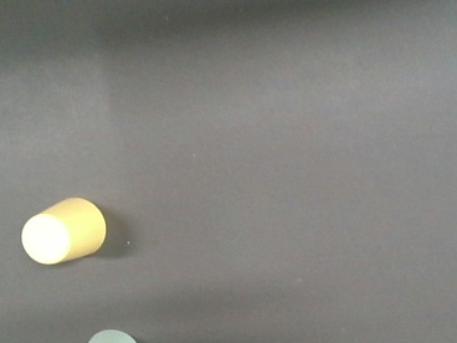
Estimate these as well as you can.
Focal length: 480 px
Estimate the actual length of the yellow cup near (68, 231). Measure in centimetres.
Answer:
Somewhere around 10.3 cm.
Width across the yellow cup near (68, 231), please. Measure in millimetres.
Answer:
I'd say 65 mm.
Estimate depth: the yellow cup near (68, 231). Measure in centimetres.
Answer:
The camera is 54.3 cm from the yellow cup near (68, 231).
